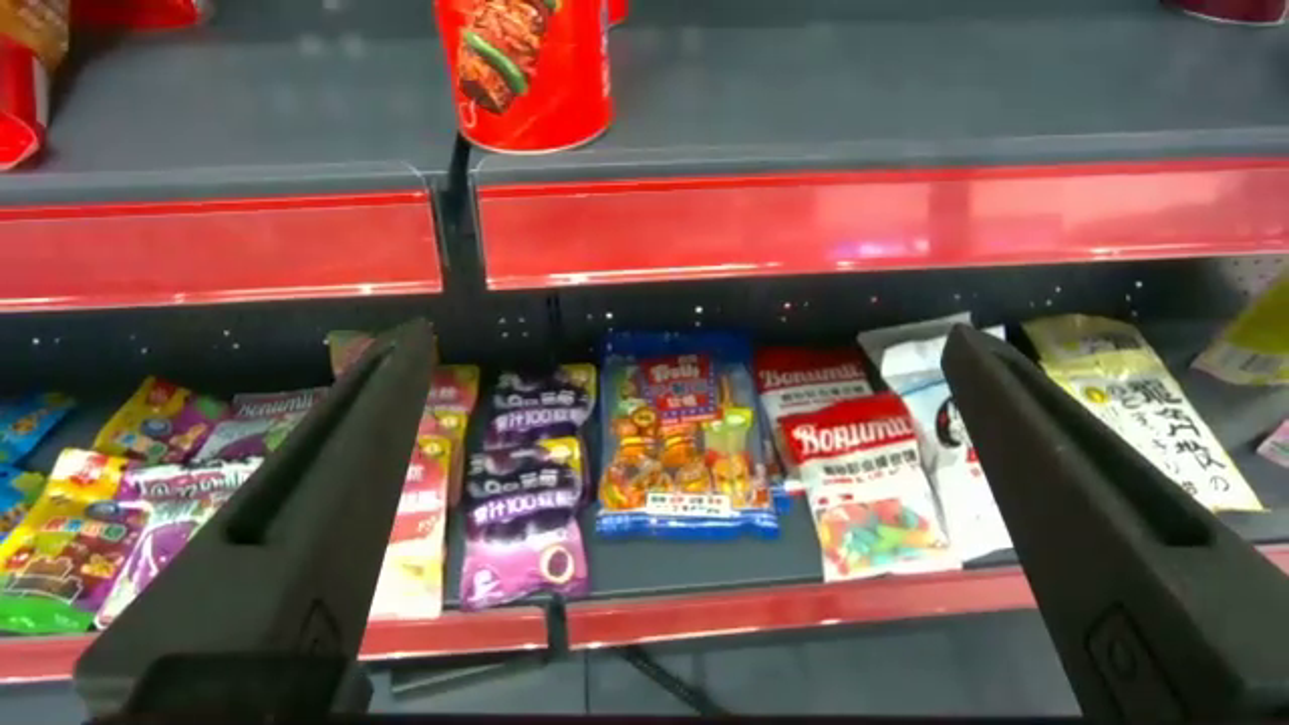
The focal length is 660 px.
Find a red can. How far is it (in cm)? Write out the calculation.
Position in the image: (526, 47)
Opposite edges: (452, 76), (609, 76)
Size in the image = 609 - 452 = 157 px
True size: about 5.9 cm
Depth = focal length * true size / size in the image = 660 * 5.9 / 157 = 24.8 cm
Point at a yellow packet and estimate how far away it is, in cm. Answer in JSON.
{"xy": [1098, 359], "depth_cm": 69.6}
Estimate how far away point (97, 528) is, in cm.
59.9
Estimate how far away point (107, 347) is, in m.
0.68
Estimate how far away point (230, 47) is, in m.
0.33
